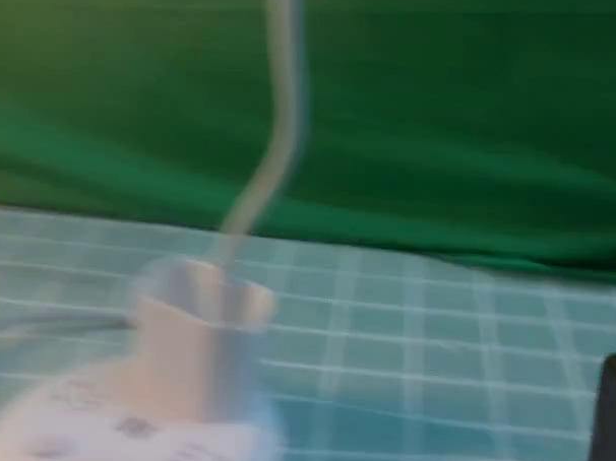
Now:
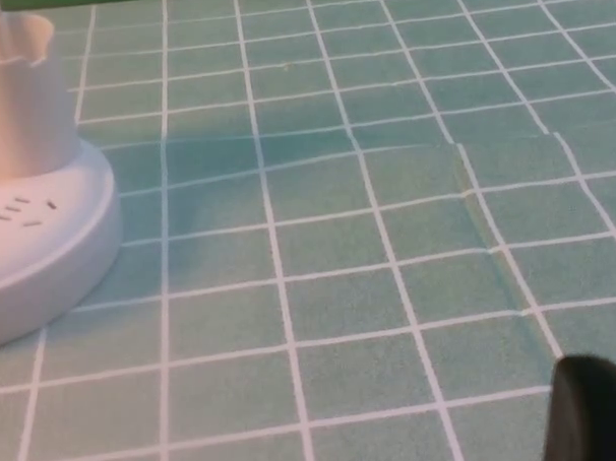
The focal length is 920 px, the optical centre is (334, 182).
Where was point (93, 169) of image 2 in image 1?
[262, 428]
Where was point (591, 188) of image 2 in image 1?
out of view
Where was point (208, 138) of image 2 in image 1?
[366, 410]
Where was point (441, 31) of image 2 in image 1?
[605, 346]
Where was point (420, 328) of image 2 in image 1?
out of view
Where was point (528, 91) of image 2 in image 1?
out of view
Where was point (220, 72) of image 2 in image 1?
[389, 338]
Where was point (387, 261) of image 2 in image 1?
out of view
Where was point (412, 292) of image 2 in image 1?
out of view
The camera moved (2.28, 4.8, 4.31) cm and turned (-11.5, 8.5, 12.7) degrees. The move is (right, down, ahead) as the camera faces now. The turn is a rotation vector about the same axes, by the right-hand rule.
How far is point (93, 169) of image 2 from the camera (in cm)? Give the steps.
Match in image 1: (262, 428)
Lens distortion: small
Without the rotation = (262, 428) rotated by (11.5, -8.5, -12.7) degrees = (163, 266)
Shift in y = 266 - 169 = 97 px
Pixels from centre = 266 - 182 = 84 px
Depth = (focal length × move down - pixels from centre × move ahead) / shift = (920 × 4.8 - 84 × 4.31) / 97 = (4416 - 362.04) / 97 = 4053.96 / 97 = 41.8 cm
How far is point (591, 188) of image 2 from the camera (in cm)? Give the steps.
Match in image 1: out of view, so can't triangulate
Depth ≈ 43.1 cm
